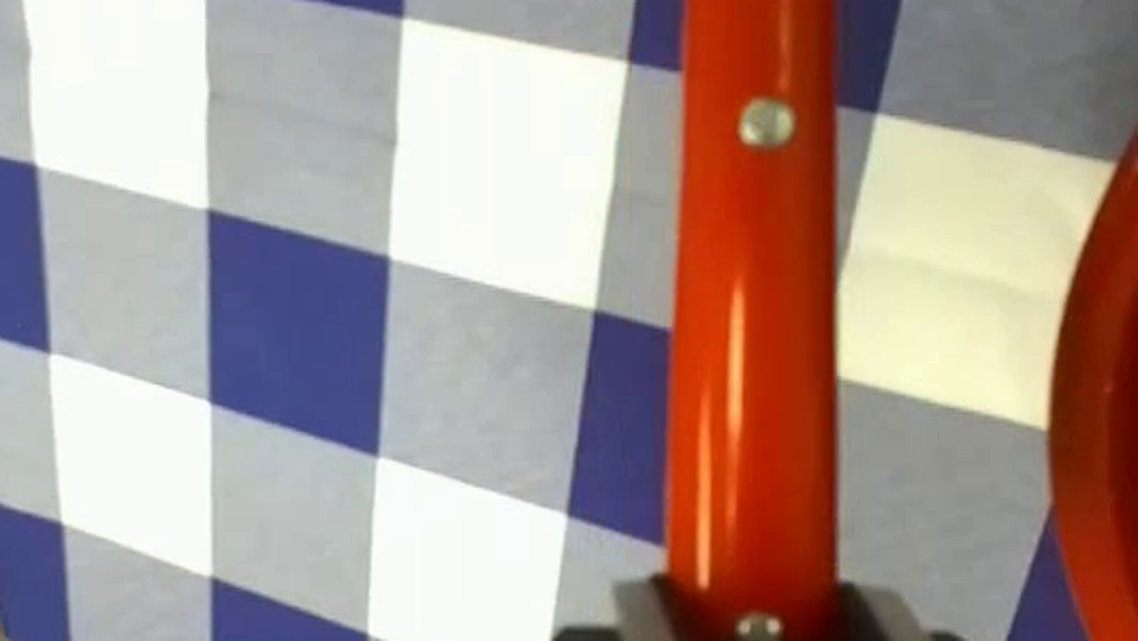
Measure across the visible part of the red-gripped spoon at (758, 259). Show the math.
Actual span ≈ 1.6 cm
Edges: (675, 259), (835, 259)
Span in pixels = 835 - 675 = 160 px
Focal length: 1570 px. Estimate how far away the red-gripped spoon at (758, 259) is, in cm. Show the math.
Distance = focal length · actual span / span in pixels = 1570 · 1.6 / 160 = 15.7 cm
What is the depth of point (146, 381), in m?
0.335
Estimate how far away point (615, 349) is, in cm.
27.8
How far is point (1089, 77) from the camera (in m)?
0.221
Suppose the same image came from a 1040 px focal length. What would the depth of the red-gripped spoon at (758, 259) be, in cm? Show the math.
Distance = focal length · actual span / span in pixels = 1040 · 1.6 / 160 = 10.4 cm
